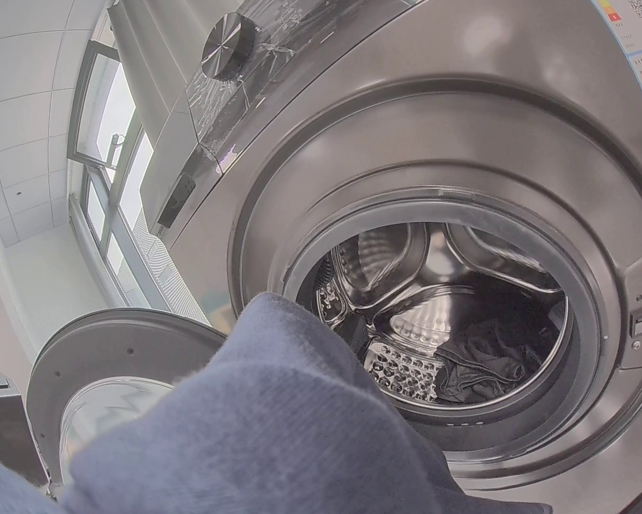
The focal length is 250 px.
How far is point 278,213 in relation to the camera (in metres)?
0.220

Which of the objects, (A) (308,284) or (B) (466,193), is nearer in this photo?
(B) (466,193)

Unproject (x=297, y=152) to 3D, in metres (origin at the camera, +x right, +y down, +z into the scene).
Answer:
(-0.018, -0.081, 0.184)

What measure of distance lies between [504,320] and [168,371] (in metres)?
0.506

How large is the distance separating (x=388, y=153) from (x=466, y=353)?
0.325 m

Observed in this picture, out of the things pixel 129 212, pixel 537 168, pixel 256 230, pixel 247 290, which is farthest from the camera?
pixel 129 212

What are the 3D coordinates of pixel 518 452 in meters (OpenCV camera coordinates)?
(0.216, 0.206, 0.168)

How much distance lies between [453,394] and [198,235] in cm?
42.8

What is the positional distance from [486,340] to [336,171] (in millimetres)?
339

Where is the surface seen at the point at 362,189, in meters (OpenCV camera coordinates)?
(0.030, -0.049, 0.176)

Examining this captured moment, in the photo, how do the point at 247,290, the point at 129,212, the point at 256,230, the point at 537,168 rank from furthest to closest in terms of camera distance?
the point at 129,212
the point at 247,290
the point at 256,230
the point at 537,168

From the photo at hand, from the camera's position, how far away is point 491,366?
0.284m

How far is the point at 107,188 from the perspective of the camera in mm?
1889

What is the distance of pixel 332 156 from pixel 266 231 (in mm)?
98

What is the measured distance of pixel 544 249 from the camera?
12.0cm

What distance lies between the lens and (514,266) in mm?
375

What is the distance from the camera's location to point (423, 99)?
0.129m

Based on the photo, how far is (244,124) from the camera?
0.190m

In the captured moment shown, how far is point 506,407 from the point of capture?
8.67 inches

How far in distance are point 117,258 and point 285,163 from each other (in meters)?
3.010

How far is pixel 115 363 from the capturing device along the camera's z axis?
9.04 inches

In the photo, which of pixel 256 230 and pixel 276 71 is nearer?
pixel 276 71

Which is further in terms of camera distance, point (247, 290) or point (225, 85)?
point (247, 290)
